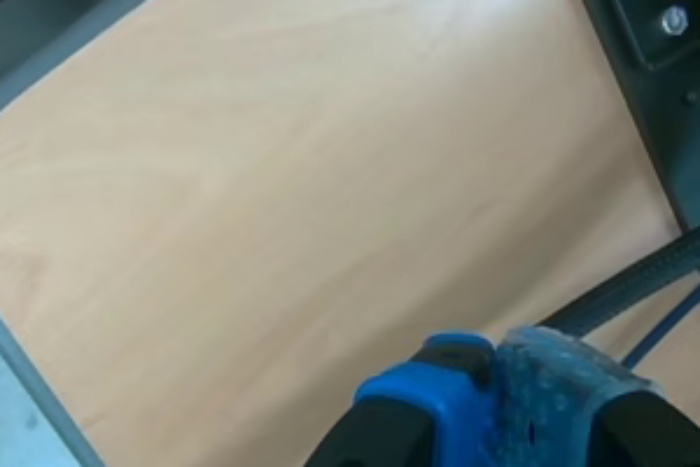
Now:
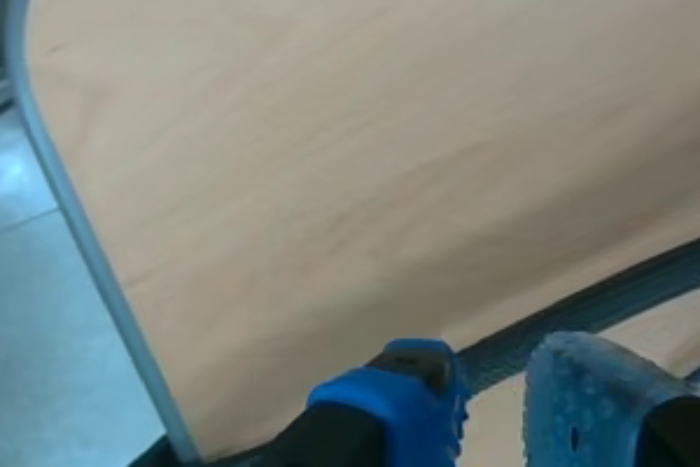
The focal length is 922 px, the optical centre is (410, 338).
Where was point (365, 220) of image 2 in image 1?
[286, 332]
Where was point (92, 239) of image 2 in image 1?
[46, 391]
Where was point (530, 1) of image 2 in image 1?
[396, 129]
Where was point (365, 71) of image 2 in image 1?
[266, 208]
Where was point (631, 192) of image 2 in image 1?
[504, 270]
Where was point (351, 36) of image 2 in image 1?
[250, 181]
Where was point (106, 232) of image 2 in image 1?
[58, 383]
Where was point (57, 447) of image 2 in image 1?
out of view
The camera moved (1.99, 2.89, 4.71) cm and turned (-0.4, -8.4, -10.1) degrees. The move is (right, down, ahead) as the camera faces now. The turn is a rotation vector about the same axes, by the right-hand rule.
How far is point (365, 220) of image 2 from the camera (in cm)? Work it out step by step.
Match in image 1: (286, 332)
Lens distortion: small
Corrected for the turn = (286, 332) rotated by (0.4, 8.4, 10.1) degrees = (425, 316)
Disparity in y = 316 − 220 = 96 px
Pixels from centre = 316 − 338 = -22 px
Depth = (focal length × move down − pixels from centre × move ahead) / disparity = (922 × 2.89 − (-22) × 4.71) / 96 = (2664.58 − (-103.62)) / 96 = 2768.2 / 96 = 28.8 cm
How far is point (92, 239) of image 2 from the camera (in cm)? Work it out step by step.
Match in image 1: (46, 391)
Lens distortion: small
Corrected for the turn = (46, 391) rotated by (0.4, 8.4, 10.1) degrees = (191, 332)
Disparity in x = 191 − 92 = 99 px
Pixels from centre = 191 − 410 = -219 px
Depth = (focal length × move right − pixels from centre × move ahead) / disparity = (922 × 1.99 − (-219) × 4.71) / 99 = (1834.78 − (-1031.49)) / 99 = 2866.27 / 99 = 29.0 cm
